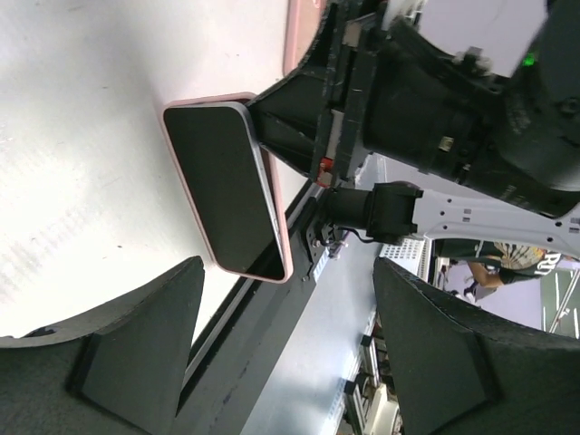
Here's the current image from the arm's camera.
what sideways move puts the gripper in line with the pink phone case at (x=245, y=95)?
(A) left by 1.2 inches (B) right by 1.2 inches
=> (A) left by 1.2 inches
what's the forward distance to the pink phone case at (x=245, y=95) from the fingertips along the gripper's pointing direction
(A) 5.3 inches (B) 3.4 inches (C) 2.1 inches (D) 1.4 inches
=> (A) 5.3 inches
